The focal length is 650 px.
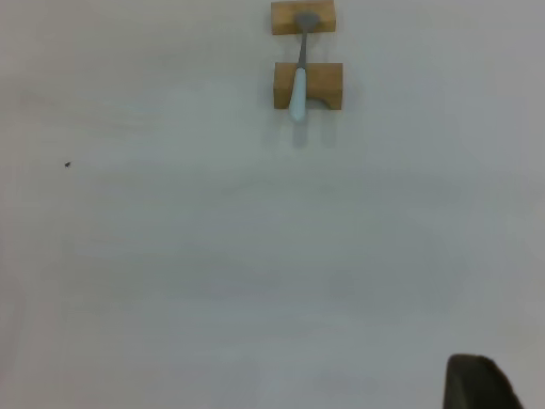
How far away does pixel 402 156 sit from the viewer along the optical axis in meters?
0.562

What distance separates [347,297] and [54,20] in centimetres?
39.4

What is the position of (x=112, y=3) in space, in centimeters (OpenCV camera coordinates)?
(-15.8, -19.8, 65.3)

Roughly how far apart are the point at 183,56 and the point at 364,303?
0.292 meters

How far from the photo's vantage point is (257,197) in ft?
1.783

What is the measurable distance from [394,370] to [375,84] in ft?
0.867

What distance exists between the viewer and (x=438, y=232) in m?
0.525

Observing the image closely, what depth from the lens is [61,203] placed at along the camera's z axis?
0.542 m

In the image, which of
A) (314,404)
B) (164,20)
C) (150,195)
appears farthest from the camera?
(164,20)

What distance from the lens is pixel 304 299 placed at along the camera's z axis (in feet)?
1.636

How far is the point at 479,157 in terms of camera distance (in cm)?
56.0

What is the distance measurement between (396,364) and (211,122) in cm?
26.3

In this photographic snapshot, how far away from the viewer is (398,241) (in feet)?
1.713

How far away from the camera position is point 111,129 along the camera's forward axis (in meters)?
0.578

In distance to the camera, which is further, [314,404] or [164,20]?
[164,20]

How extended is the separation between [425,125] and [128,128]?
262mm

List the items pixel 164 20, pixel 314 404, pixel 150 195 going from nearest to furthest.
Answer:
pixel 314 404 → pixel 150 195 → pixel 164 20

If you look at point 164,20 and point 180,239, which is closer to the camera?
point 180,239

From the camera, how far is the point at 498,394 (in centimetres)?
10.5

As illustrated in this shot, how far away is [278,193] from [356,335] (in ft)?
0.448

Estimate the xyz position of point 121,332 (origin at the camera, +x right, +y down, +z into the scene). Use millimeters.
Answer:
(-114, 97, 488)

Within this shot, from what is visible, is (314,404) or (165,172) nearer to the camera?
(314,404)

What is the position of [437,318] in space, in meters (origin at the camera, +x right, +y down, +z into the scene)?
(0.125, 0.087, 0.490)
